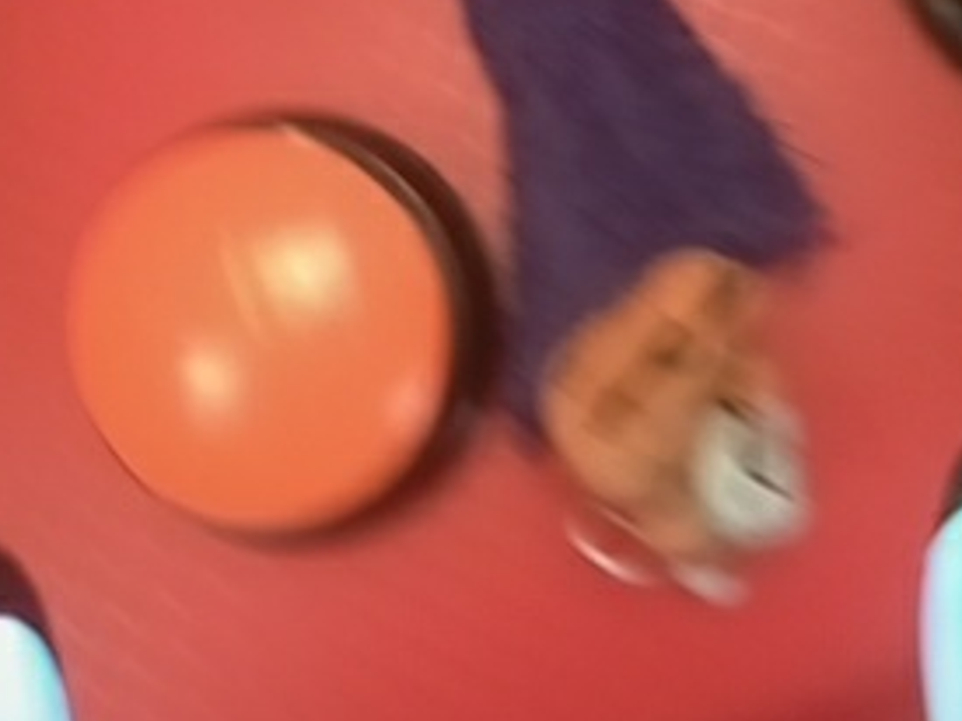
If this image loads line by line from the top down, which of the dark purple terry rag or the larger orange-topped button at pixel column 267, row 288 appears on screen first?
the dark purple terry rag
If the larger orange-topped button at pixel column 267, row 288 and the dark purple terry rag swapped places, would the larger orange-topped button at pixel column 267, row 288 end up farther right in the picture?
yes
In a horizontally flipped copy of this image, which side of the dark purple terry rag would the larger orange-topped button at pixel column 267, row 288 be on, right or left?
right
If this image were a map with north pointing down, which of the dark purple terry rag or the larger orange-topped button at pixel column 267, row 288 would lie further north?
the larger orange-topped button
